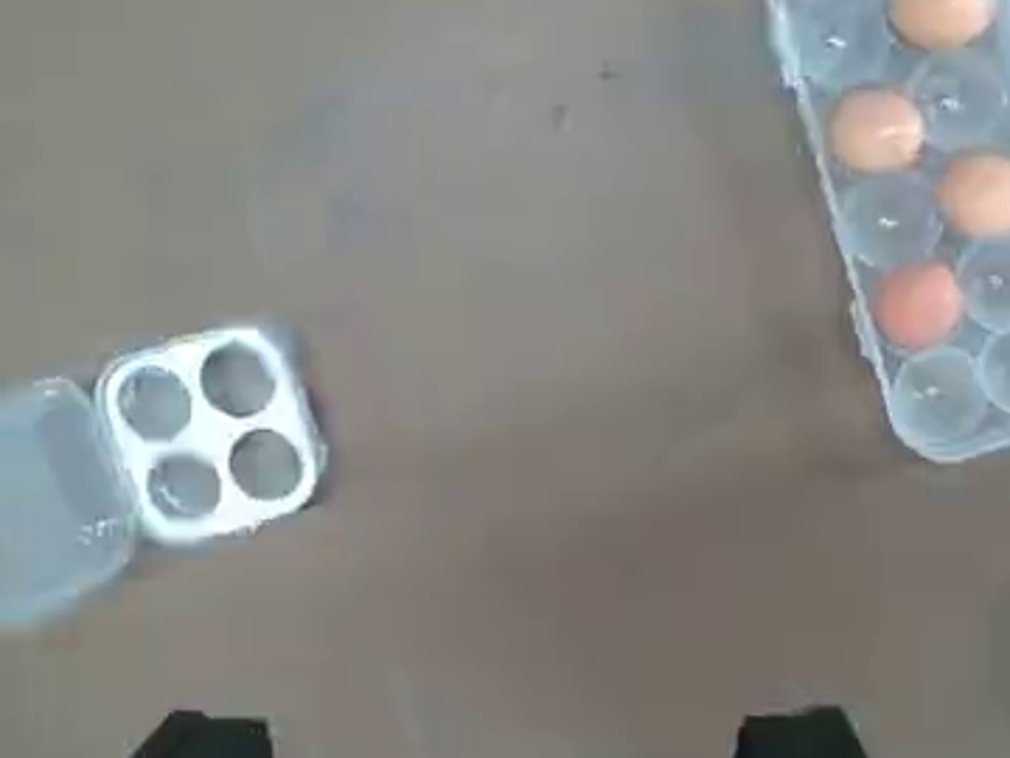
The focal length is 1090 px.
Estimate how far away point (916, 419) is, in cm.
56.6
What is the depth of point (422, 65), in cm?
55.7
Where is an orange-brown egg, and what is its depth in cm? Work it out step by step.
Pixel: (873, 127)
Edges: (831, 130), (921, 130)
Apparent size = 921 − 831 = 90 px
True size ≈ 4.3 cm
Distance from the camera = focal length × true size / apparent size = 1090 × 4.3 / 90 = 52.1 cm
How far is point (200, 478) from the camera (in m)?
0.580
